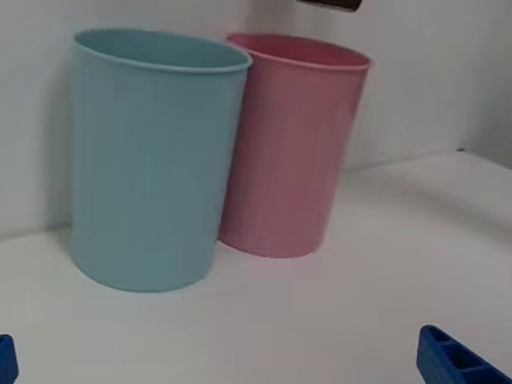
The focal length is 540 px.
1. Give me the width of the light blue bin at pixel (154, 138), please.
0.135 metres.
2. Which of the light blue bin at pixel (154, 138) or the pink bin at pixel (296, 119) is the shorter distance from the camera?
The light blue bin.
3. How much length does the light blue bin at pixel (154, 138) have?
0.256 metres.
